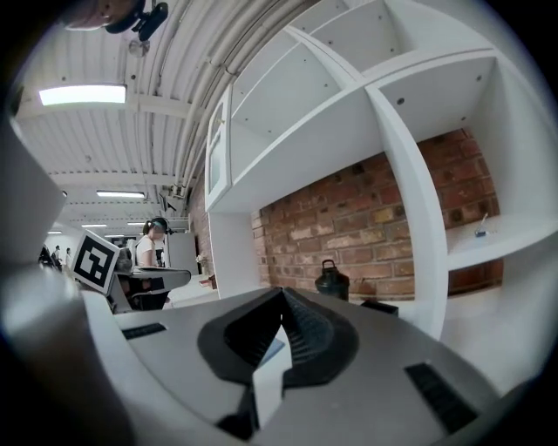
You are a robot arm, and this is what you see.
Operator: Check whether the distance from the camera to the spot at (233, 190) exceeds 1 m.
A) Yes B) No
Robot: B) No
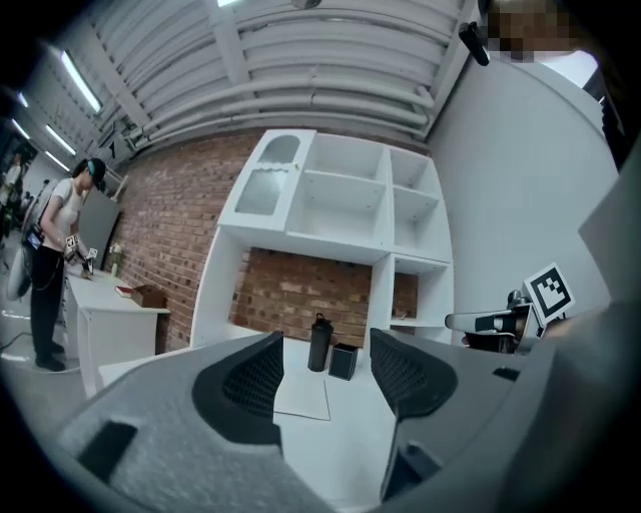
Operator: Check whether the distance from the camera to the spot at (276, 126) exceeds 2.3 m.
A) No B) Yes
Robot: A) No
